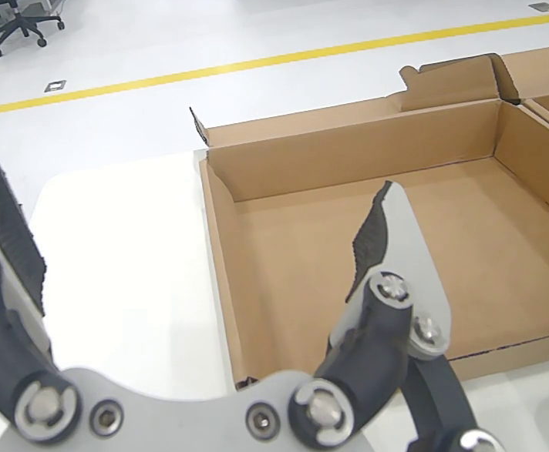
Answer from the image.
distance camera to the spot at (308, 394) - 6.9 centimetres
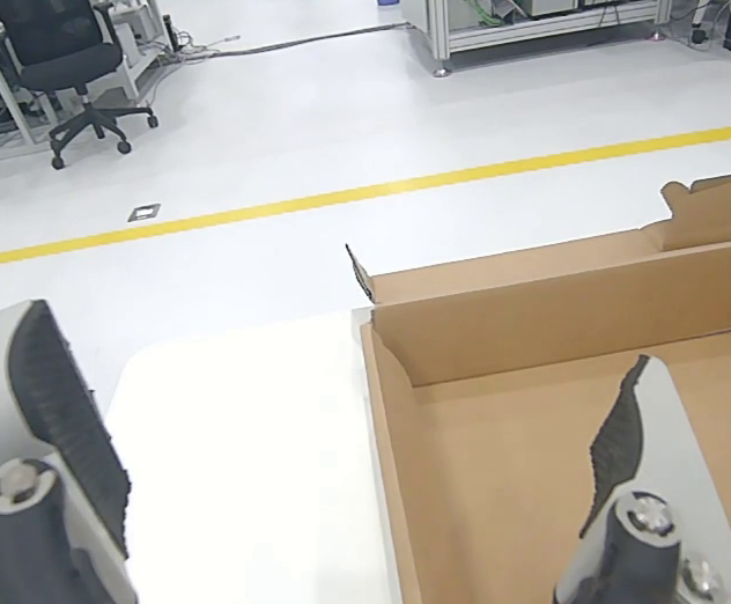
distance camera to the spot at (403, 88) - 290.0 centimetres
